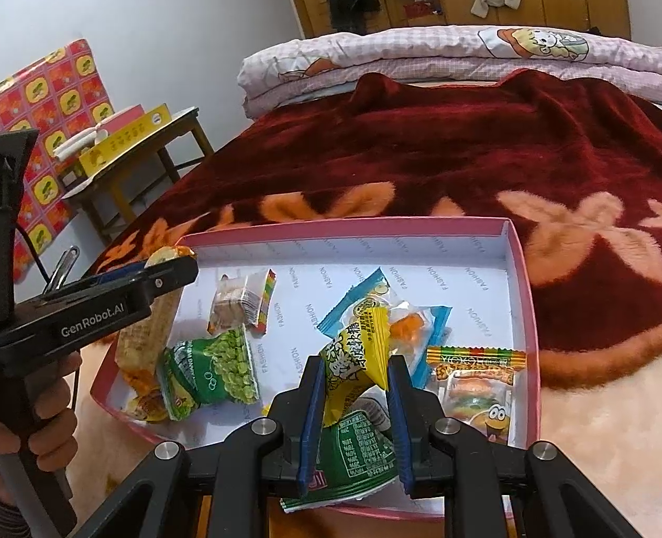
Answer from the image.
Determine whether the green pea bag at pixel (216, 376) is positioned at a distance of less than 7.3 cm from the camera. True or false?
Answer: False
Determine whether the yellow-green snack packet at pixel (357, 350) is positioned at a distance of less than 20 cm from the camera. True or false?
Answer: True
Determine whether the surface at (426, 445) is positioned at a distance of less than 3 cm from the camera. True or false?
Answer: False
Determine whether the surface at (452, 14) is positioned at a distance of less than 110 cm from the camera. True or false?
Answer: False
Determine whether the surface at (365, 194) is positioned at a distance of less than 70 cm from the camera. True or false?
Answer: True
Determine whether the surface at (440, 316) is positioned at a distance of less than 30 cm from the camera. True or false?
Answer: True
